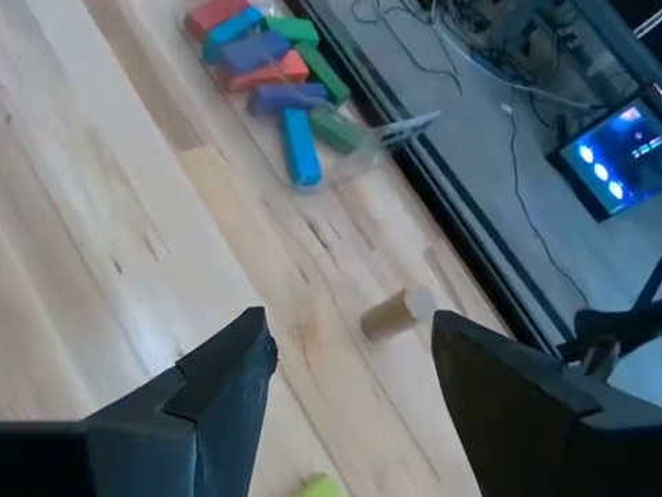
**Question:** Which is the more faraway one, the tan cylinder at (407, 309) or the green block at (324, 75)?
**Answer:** The green block, it's more distant.

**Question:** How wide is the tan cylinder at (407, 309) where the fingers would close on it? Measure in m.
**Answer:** About 0.028 meters, judging by the image.

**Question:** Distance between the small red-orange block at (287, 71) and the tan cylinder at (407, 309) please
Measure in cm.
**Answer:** About 26.2 centimeters apart.

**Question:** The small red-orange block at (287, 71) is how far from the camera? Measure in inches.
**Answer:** 17.2 inches.

